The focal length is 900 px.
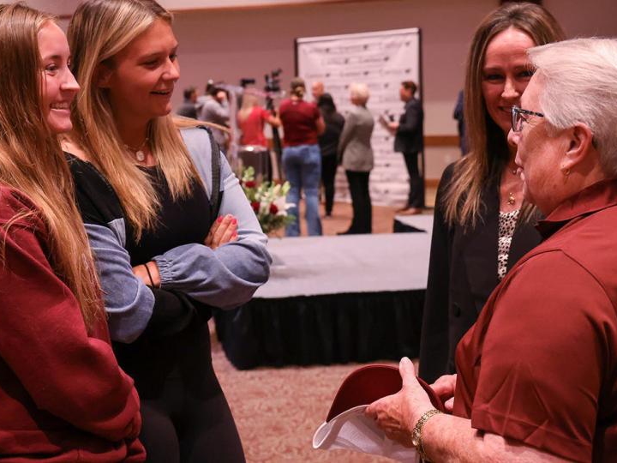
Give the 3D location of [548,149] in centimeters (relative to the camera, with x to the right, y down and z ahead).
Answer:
(34, -11, 128)

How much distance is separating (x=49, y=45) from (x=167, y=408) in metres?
0.72

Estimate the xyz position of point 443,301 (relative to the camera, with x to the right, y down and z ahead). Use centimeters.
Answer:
(32, 17, 218)

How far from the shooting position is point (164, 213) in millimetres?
1821

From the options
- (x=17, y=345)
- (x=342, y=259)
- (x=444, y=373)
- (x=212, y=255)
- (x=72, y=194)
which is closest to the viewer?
(x=17, y=345)

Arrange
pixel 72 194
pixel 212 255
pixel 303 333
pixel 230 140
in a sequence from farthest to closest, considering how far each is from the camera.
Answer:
pixel 230 140 > pixel 303 333 > pixel 212 255 > pixel 72 194

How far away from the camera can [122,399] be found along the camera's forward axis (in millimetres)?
1403

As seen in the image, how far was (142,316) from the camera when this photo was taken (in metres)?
1.69

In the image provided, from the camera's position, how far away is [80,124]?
1830mm

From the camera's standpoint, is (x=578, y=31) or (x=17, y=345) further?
(x=578, y=31)

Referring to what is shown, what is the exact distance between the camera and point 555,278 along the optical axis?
1132mm

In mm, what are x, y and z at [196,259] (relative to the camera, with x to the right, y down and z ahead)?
(-225, 56, 1814)

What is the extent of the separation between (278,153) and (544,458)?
10074 millimetres

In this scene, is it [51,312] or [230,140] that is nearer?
[51,312]

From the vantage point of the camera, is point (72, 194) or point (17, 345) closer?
point (17, 345)

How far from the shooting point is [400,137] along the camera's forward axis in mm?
10298

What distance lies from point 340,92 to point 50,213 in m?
10.2

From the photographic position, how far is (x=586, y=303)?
1.11 metres

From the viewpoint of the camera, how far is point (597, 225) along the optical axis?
1201 millimetres

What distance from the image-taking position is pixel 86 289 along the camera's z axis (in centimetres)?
145

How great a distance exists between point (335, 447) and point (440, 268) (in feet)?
2.18

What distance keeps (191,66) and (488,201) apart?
11670 millimetres

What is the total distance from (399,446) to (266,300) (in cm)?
316
